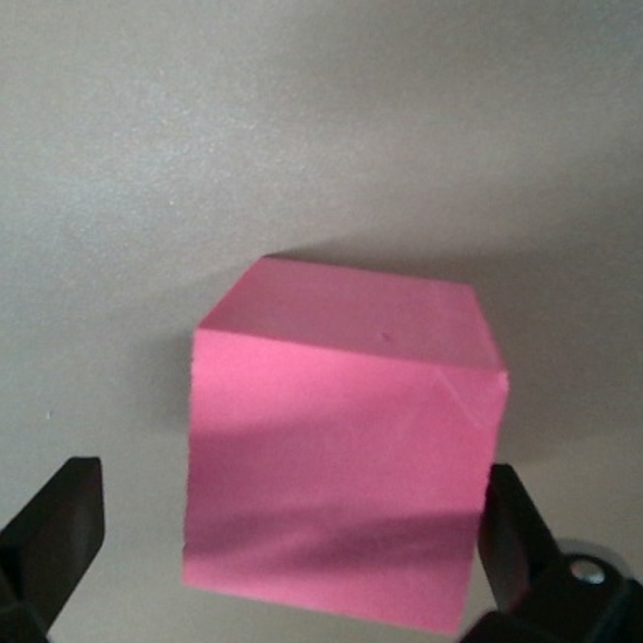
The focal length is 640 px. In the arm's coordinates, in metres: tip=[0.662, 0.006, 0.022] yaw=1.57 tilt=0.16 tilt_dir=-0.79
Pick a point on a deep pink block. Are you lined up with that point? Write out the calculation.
Deep pink block: pixel (333, 445)
Where the gripper would land: (291, 495)
Offset right in the picture ≈ 0.015 m
Offset up in the picture ≈ 0.033 m
Picture right, in the arm's axes = (cos(yaw), sin(yaw)) = (cos(1.57), sin(1.57)) = (0.001, 1.000)
Picture up, in the arm's axes = (-sin(yaw), cos(yaw)) = (-1.000, 0.001)
Move = offset right · picture right + offset up · picture up = 0.015 · (0.001, 1.000) + 0.033 · (-1.000, 0.001) = (-0.033, 0.015) m
Goal = tip + move = (0.662, 0.006) + (-0.033, 0.015) = (0.629, 0.021) m
Distance to move = √((-0.033)² + 0.015²) = 0.036 m
Lined up (within 0.02 m)? 0.036 ≥ 0.02, so no
